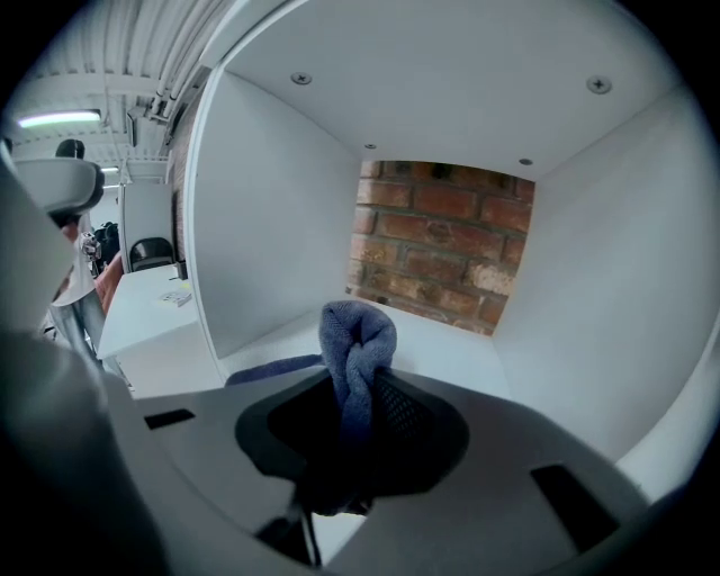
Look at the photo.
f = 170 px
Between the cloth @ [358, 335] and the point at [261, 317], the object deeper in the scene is the point at [261, 317].
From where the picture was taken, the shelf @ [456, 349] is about 19.0 cm away.
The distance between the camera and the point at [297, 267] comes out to 18.7 cm.
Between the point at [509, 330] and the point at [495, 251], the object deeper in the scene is the point at [495, 251].
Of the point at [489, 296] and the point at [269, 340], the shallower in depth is the point at [269, 340].
